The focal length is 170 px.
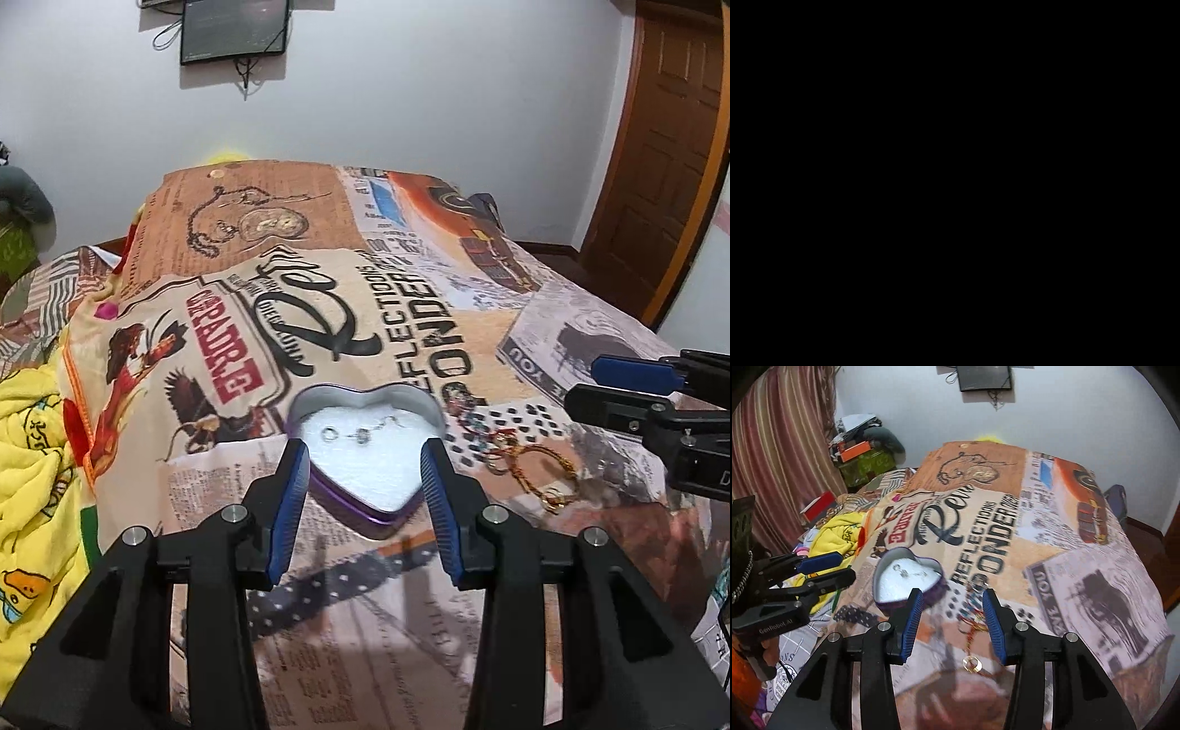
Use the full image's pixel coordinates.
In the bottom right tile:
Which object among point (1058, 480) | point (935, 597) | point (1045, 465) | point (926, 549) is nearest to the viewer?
point (935, 597)

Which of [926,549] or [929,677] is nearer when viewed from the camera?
[929,677]

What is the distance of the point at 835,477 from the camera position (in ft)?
4.685

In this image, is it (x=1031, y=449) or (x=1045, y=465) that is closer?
(x=1045, y=465)

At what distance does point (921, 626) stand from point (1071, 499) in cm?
56.2

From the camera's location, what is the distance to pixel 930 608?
0.226m

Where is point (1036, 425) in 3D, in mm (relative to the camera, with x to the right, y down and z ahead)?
(665, -967, 938)

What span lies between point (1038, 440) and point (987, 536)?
4.250 feet

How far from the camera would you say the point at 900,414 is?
123.6 centimetres

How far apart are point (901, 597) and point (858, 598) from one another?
99mm

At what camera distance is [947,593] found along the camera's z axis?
0.243 meters

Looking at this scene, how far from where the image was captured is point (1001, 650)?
0.065m

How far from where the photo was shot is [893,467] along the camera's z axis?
5.526ft

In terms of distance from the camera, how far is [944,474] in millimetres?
600

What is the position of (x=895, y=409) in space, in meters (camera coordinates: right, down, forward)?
(-0.538, -1.387, 1.202)

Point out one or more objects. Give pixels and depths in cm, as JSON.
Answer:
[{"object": "tin", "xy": [906, 574], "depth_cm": 24.1}, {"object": "gold jewelry", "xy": [978, 665], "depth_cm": 17.0}]

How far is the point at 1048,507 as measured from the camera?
0.418 m

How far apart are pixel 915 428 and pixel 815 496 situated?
124.4 cm
